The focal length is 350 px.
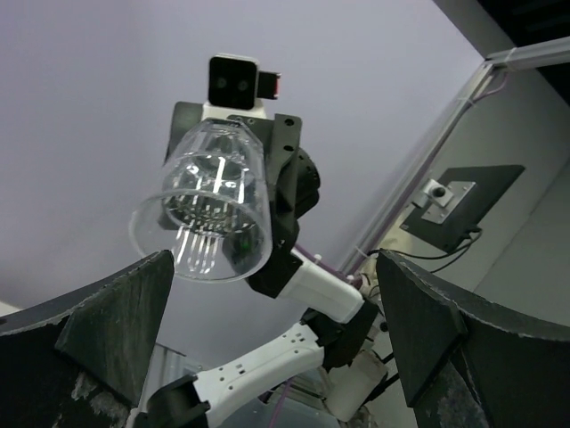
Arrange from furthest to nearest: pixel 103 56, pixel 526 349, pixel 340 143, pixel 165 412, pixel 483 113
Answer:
pixel 483 113
pixel 340 143
pixel 103 56
pixel 165 412
pixel 526 349

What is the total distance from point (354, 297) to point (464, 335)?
444 mm

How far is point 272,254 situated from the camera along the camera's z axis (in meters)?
0.359

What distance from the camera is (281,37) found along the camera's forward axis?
26.40 inches

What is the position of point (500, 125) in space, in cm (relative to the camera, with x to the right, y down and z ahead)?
(170.9, -74.5, 280.4)

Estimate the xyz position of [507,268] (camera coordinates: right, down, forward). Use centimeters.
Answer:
(188.5, 45.3, 299.2)

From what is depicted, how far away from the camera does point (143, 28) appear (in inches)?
24.09

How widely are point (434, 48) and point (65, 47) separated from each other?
0.724m

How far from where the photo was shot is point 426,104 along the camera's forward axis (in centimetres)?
78.0

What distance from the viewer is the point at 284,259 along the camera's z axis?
0.377 meters

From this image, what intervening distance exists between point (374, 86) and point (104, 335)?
0.752 m

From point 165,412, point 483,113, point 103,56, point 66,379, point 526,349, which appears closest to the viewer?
point 526,349

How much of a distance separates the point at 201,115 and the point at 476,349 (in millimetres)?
249

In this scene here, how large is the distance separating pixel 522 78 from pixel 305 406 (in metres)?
3.040

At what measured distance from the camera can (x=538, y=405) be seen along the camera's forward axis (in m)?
0.060

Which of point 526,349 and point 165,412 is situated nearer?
point 526,349

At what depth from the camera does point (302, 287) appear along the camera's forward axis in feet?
1.431

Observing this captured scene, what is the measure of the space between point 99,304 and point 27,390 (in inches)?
1.07

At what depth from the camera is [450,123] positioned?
771 mm

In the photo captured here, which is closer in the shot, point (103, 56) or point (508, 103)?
point (103, 56)

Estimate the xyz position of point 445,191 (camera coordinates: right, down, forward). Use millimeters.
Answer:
(363, -60, 809)

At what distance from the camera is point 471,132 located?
276.1cm

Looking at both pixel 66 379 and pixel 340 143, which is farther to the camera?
pixel 340 143
